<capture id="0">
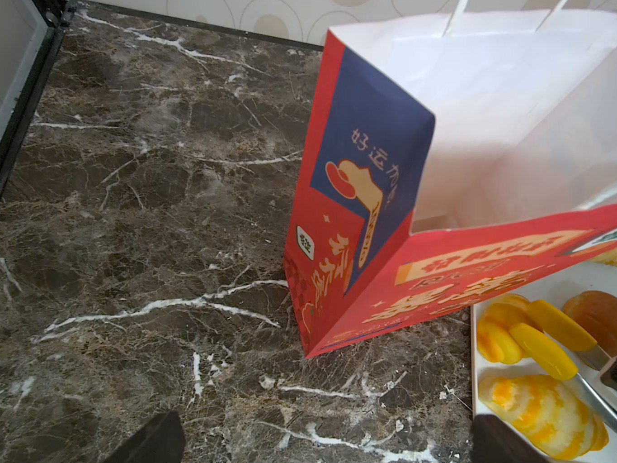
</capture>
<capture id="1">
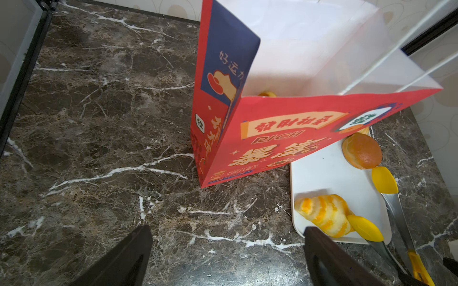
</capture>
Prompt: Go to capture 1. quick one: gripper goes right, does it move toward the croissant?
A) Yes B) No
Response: A

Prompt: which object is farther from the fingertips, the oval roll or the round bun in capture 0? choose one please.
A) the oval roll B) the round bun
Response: B

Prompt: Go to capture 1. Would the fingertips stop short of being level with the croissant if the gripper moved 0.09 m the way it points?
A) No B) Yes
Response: B

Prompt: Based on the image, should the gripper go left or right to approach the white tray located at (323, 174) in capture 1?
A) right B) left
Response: A

